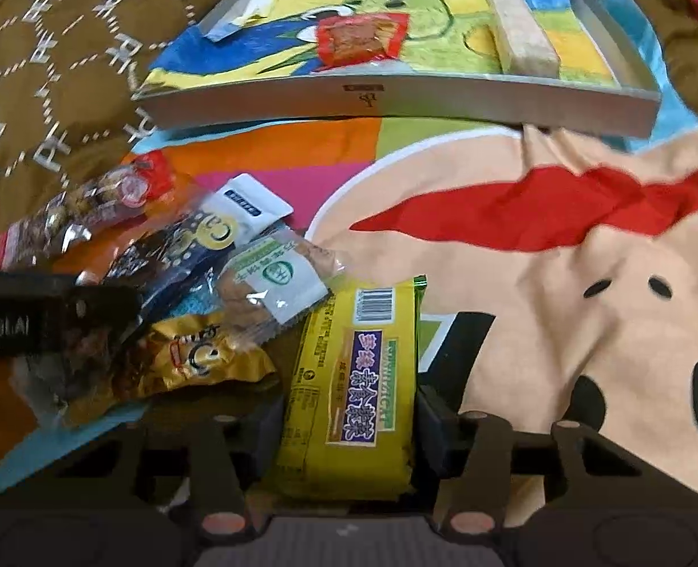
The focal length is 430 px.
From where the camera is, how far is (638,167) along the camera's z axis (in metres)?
0.209

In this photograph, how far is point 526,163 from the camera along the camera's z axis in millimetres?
223

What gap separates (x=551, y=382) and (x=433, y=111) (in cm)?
16.6

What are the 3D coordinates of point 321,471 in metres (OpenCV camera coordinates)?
(-0.008, 0.055, 0.116)

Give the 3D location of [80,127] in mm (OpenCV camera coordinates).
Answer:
(-208, -123, 266)

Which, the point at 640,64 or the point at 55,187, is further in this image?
the point at 55,187

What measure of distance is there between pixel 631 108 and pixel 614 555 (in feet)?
0.794

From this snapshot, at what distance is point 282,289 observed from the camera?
17.2 cm

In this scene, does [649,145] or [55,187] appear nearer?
[649,145]

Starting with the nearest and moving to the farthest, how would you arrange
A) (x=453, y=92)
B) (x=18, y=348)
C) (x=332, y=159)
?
(x=18, y=348) < (x=453, y=92) < (x=332, y=159)

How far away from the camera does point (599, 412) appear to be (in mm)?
122

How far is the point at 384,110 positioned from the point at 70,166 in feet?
0.762

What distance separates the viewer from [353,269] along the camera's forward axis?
0.216 metres

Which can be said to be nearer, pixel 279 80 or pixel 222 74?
pixel 279 80

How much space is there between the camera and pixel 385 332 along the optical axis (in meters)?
0.154

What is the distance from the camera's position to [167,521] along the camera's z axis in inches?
2.00

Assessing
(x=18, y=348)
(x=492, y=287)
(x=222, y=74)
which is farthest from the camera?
(x=222, y=74)

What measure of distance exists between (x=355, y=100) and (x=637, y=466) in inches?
9.12

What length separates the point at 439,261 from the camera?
0.211 m

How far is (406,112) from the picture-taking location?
237 mm

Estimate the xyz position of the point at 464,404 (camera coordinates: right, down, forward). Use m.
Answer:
(0.044, 0.046, 0.152)

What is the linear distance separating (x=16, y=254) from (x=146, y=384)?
13.8cm

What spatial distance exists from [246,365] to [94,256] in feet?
0.397
